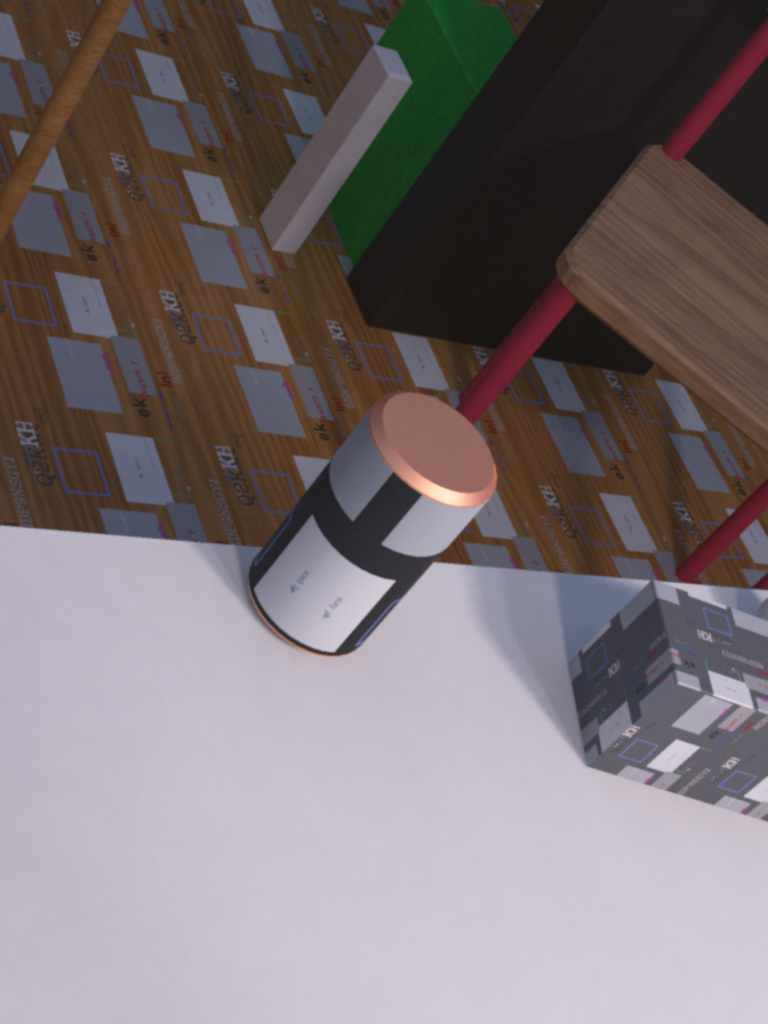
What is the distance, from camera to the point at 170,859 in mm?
727

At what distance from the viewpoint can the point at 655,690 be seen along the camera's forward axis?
0.870 m

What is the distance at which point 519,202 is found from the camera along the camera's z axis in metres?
2.349

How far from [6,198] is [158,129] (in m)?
0.522

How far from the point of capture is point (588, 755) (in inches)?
35.55

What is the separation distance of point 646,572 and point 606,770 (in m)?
1.546

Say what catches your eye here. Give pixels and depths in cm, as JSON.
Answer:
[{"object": "can", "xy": [371, 524], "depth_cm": 78.9}]

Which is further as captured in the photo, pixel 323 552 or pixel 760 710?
pixel 760 710

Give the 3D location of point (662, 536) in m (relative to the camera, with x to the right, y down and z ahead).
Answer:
(0.387, 0.034, 2.509)

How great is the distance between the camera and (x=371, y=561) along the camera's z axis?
2.626 feet

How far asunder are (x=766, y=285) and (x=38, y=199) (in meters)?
0.896

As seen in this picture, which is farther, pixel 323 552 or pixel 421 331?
pixel 421 331

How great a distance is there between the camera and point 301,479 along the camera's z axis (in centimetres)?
216.7

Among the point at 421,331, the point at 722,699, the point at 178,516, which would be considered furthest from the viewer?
the point at 421,331

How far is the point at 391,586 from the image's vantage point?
81.5 cm

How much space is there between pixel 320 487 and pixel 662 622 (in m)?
0.192

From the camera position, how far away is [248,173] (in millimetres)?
2545

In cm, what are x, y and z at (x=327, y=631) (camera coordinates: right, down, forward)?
(-2.6, 5.5, 83.2)
